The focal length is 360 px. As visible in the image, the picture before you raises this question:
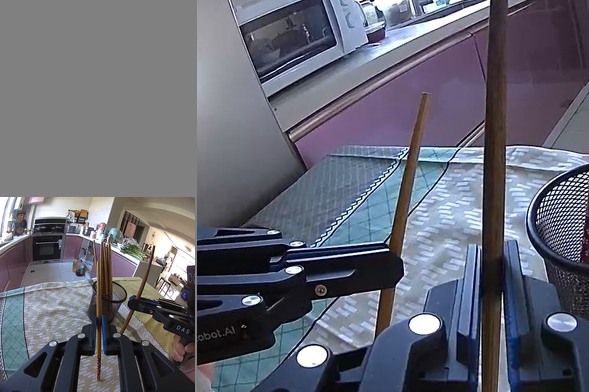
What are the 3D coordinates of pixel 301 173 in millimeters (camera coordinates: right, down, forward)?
(-173, -40, 666)

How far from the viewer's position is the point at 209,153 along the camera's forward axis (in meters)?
0.530

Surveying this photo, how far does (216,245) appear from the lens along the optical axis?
0.555ft

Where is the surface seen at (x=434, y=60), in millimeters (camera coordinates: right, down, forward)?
(106, -384, 977)

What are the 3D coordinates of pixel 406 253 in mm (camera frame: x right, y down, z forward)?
(12, 54, 340)

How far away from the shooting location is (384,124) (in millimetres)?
885

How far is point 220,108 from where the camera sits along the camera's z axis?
1.741 ft

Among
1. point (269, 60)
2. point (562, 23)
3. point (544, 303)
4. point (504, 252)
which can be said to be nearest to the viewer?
point (544, 303)

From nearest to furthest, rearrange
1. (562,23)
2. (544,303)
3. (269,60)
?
(544,303), (269,60), (562,23)

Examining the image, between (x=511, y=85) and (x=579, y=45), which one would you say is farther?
(x=579, y=45)

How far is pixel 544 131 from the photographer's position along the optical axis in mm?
1541

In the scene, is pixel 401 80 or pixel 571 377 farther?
pixel 401 80

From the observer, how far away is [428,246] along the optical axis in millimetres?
335

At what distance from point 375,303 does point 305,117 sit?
541 mm

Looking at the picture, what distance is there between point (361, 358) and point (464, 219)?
0.273m

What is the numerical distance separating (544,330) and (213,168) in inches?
22.65

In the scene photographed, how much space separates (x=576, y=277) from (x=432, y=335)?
0.102m

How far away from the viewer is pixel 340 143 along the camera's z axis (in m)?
0.804

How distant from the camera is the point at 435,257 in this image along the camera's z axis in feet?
1.052

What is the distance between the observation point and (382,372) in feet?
0.221

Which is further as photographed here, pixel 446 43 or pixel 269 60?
pixel 446 43

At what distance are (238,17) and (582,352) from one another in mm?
945

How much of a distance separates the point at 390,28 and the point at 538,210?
144.3 centimetres
